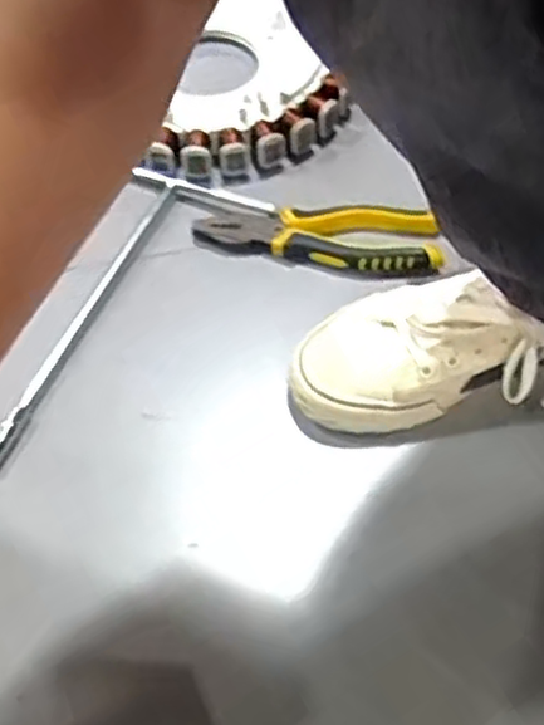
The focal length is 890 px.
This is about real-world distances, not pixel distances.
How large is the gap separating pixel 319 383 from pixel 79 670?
0.736ft

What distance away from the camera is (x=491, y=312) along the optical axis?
0.539 metres

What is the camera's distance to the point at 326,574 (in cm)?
54.0

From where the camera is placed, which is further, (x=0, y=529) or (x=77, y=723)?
(x=0, y=529)

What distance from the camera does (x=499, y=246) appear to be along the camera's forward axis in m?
0.409

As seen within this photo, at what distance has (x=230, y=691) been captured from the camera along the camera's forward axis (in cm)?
50.5

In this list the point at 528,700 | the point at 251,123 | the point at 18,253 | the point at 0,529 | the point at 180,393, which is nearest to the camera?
the point at 18,253

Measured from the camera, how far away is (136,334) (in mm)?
634

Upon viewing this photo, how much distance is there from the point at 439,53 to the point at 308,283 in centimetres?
38.6

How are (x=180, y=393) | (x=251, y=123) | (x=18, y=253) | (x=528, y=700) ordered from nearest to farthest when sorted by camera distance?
1. (x=18, y=253)
2. (x=528, y=700)
3. (x=180, y=393)
4. (x=251, y=123)

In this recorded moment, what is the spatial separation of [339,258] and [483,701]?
0.316 m

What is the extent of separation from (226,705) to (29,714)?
11.0 cm

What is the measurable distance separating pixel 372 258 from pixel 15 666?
359mm

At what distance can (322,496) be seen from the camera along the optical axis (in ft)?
1.863

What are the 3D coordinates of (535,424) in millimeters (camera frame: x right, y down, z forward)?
(173, 40, 579)

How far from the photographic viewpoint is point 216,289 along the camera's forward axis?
25.88 inches

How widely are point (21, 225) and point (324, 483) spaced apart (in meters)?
0.311

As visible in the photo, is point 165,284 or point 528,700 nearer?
point 528,700

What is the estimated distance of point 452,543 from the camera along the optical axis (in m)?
0.547

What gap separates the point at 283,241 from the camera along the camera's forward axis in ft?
2.163

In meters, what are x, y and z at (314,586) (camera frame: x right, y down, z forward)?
(0.026, 0.135, 0.537)

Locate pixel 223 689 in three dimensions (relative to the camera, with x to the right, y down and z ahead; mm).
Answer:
(-28, 185, 506)

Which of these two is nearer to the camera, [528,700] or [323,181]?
[528,700]
